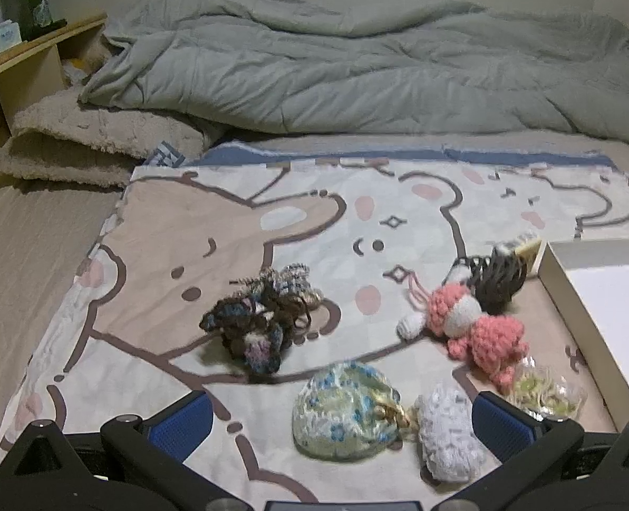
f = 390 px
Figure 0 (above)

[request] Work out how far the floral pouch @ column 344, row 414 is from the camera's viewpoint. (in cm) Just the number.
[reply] 29.8
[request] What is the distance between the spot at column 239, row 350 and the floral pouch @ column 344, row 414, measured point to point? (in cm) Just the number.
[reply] 11.4
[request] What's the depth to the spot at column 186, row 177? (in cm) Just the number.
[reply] 60.5
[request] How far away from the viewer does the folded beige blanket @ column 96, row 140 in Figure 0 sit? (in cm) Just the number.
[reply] 63.6
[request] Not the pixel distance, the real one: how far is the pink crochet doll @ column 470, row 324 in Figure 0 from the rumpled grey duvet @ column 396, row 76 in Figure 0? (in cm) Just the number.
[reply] 63.7
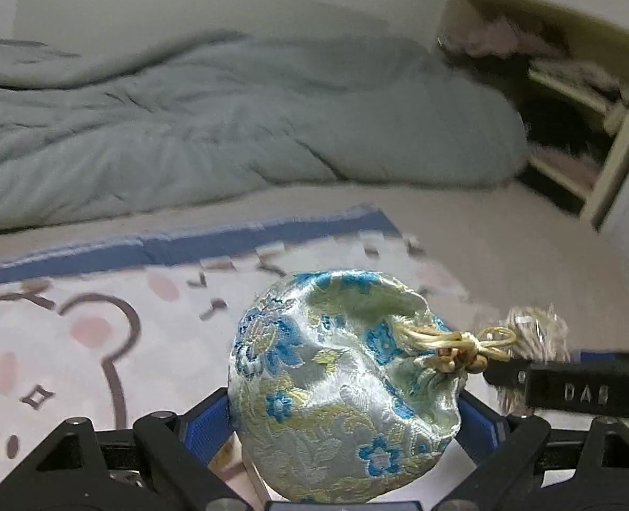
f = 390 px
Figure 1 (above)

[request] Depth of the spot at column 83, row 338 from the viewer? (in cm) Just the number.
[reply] 35.0
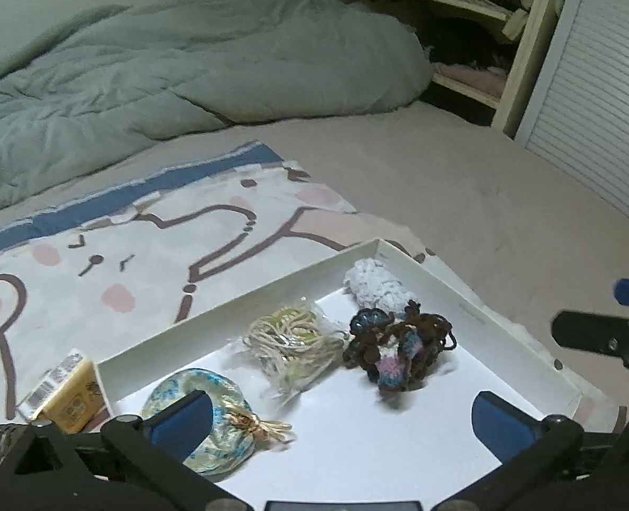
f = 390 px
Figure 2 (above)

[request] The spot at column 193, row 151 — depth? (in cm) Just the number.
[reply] 67.2
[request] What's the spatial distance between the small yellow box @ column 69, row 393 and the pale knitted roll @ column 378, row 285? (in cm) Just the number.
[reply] 29.1
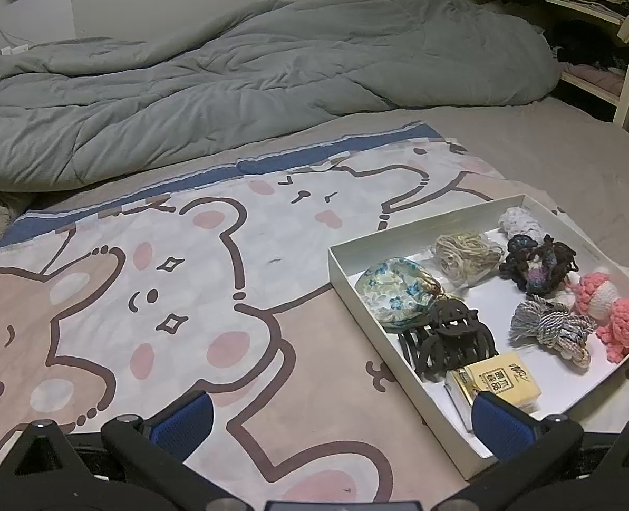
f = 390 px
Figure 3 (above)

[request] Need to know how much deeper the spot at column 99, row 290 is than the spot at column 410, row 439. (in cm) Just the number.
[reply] 15.2
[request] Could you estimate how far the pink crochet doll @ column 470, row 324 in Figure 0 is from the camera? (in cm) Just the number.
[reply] 35.2
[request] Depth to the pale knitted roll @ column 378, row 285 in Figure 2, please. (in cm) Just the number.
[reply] 38.0
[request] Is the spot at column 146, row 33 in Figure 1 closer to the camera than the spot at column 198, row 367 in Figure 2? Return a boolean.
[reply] False
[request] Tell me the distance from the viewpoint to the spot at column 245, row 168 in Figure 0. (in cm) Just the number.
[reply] 63.4
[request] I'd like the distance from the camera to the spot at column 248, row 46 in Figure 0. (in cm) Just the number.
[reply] 80.3
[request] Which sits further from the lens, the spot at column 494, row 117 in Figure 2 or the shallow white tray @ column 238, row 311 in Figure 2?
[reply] spot at column 494, row 117 in Figure 2
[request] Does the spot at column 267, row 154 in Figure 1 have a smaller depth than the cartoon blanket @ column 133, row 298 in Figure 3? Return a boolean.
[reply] False
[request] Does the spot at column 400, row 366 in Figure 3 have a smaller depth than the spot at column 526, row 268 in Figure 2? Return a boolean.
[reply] True
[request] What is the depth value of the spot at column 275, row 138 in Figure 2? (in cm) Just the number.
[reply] 75.7
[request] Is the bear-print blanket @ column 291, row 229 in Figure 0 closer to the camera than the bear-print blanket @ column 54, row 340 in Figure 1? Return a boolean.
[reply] False
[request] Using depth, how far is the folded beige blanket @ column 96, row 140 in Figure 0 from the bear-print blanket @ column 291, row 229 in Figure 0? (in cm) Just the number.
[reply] 43.2
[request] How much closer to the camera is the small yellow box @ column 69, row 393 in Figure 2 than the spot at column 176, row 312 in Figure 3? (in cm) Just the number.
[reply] 17.7
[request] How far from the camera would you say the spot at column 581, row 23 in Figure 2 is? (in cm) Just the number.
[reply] 73.0
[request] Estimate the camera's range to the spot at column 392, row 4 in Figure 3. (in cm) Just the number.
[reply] 104.0
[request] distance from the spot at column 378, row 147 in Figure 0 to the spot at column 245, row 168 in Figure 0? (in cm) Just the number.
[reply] 25.8
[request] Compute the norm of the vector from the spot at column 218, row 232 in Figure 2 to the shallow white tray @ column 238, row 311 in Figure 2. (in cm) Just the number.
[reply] 16.6
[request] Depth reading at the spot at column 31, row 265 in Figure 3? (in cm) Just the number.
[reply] 48.7
